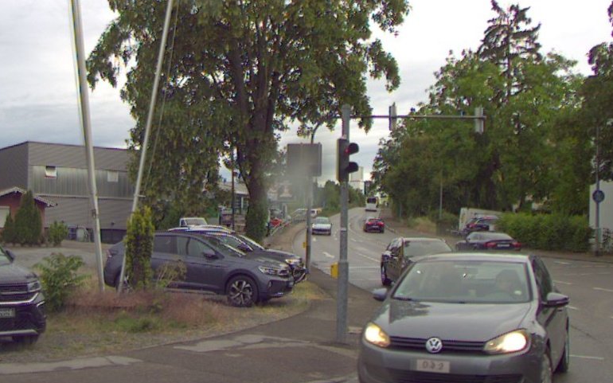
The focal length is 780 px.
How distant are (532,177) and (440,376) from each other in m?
63.6

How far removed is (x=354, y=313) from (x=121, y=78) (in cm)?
1545

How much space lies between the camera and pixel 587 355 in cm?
1107

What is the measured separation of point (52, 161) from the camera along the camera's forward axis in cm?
6498

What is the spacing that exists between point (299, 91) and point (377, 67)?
3201mm

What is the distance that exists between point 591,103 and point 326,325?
3011cm

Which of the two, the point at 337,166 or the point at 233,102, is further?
the point at 233,102

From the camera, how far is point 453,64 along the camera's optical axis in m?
73.3

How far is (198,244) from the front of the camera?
1641 centimetres

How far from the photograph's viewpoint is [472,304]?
8.16 m

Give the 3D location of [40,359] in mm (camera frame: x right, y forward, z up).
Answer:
(-3001, 8487, -1840)

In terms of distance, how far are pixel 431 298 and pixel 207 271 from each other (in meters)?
8.83

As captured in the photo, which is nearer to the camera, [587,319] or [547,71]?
[587,319]

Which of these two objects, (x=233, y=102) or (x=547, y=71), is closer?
(x=233, y=102)

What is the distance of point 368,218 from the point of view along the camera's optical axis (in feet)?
256

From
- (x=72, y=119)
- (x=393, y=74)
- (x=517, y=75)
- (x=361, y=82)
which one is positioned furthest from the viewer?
(x=517, y=75)

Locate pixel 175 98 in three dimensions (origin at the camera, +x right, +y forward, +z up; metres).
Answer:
(-4.51, 26.82, 3.11)

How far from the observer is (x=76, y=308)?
12.4 metres

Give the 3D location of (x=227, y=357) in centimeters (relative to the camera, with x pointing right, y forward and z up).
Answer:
(-95, 934, -191)

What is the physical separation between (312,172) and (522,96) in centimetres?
4166

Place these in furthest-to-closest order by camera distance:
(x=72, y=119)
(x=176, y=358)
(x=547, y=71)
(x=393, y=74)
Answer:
1. (x=547, y=71)
2. (x=393, y=74)
3. (x=72, y=119)
4. (x=176, y=358)

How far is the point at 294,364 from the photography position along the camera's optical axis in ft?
31.0

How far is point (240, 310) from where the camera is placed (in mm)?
13857
